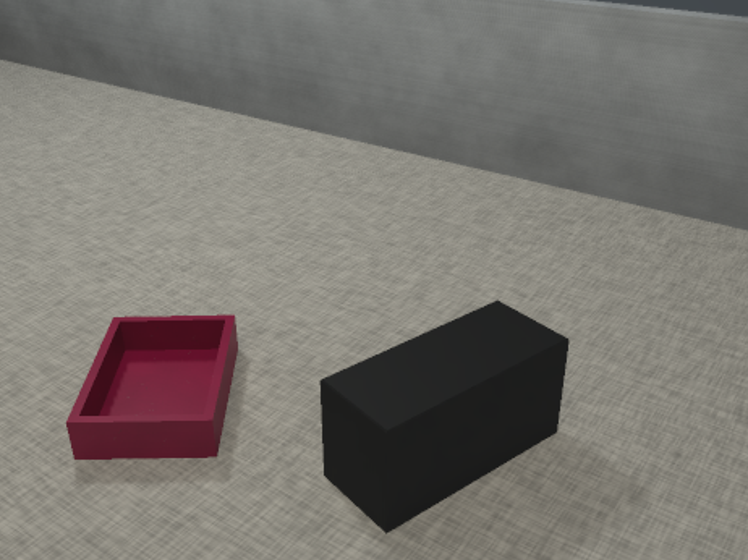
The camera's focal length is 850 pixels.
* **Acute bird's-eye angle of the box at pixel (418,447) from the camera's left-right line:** 39 deg
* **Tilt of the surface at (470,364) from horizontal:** 0 deg
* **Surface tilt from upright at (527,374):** 0 deg
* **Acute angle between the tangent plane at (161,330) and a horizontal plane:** 90 deg
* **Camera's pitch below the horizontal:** 29 deg
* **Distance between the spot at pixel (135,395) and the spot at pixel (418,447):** 18.3 centimetres
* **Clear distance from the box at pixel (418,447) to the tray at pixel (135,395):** 5.8 centimetres
